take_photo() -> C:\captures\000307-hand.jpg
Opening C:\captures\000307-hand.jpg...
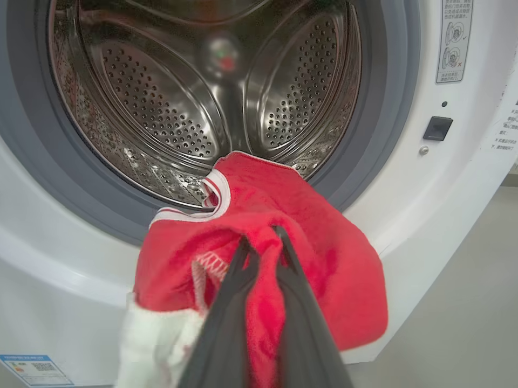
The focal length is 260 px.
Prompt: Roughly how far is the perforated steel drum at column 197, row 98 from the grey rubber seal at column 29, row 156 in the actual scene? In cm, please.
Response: Just about 37.6 cm.

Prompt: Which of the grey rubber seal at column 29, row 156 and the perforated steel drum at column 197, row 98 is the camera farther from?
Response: Farther: the perforated steel drum

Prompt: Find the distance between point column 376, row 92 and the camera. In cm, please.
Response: The depth is 21.9 cm.

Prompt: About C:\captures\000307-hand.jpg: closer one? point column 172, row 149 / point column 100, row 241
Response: Should be point column 100, row 241.

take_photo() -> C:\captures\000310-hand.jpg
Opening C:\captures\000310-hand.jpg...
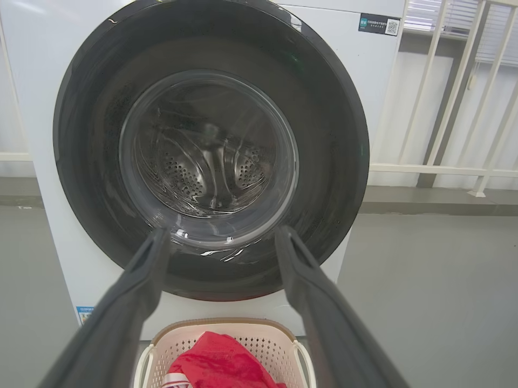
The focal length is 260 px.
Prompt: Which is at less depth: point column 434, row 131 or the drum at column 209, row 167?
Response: The closer one is the drum at column 209, row 167.

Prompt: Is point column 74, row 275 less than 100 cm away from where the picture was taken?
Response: Yes.

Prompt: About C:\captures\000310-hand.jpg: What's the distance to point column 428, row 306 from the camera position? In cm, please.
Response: That's 83.9 cm.

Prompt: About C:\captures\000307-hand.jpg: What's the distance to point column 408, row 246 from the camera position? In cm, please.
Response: Looks like 29.0 cm.

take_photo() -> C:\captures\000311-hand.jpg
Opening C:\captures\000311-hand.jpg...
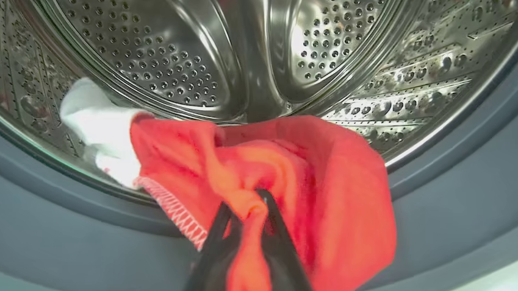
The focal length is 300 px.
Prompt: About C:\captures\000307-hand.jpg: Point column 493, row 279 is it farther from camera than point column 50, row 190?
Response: Yes.

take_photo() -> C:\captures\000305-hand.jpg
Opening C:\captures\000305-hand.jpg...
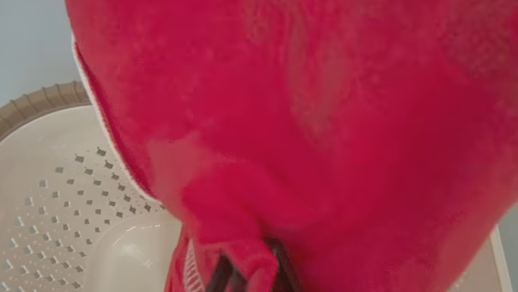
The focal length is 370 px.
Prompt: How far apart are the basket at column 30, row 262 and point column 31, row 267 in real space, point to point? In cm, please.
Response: My estimate is 0.3 cm.

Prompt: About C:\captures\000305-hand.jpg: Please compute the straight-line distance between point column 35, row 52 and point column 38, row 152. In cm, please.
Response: It comes to 7.1 cm.

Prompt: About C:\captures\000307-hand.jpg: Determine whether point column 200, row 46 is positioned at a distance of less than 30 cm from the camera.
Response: No.

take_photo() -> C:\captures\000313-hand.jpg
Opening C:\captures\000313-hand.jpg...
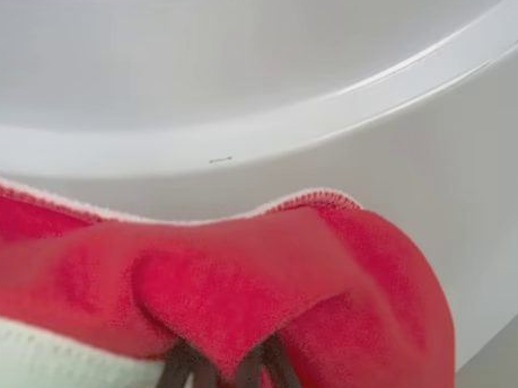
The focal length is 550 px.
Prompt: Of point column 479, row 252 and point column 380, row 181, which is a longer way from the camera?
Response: Probably point column 479, row 252.

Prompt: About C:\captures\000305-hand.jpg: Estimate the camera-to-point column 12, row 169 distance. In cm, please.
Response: Roughly 21.2 cm from the viewpoint.

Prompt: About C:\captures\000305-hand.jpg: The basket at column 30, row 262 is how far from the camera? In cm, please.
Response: 22.4 cm, roughly.

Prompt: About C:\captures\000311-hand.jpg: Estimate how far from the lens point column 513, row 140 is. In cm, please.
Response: Point column 513, row 140 sits about 12.2 cm away.

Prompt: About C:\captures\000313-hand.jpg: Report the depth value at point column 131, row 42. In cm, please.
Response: About 22.6 cm from the camera.

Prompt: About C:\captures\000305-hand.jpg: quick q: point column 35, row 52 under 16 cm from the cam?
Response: No.

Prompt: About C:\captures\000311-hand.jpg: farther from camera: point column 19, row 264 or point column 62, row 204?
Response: Point column 62, row 204 is deeper.

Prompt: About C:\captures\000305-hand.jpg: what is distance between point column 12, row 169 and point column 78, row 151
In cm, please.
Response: Close to 3.7 cm.

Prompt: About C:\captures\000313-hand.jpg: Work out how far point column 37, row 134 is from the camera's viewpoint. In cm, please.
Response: Point column 37, row 134 sits about 24.6 cm away.

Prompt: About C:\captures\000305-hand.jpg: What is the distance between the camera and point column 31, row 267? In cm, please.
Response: Looks like 22.4 cm.

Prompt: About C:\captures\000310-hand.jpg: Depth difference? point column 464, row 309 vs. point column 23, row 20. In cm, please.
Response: Estimated 50.0 cm.

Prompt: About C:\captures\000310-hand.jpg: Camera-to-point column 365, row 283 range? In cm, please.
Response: Depth: 91.0 cm.

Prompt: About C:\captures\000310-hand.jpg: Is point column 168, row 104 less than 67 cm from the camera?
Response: Yes.

